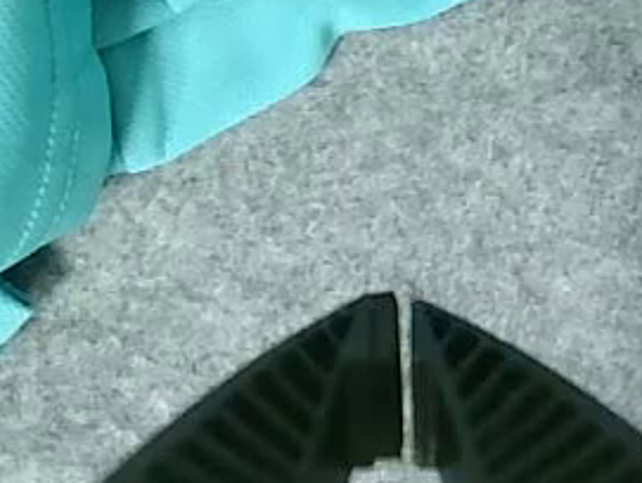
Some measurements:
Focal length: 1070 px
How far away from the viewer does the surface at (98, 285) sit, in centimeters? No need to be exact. 22
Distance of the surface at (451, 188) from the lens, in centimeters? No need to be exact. 20
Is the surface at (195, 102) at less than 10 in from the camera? Yep
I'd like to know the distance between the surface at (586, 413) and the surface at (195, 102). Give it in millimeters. 106
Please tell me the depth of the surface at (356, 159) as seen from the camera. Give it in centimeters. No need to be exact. 20
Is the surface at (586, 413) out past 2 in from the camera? Yep
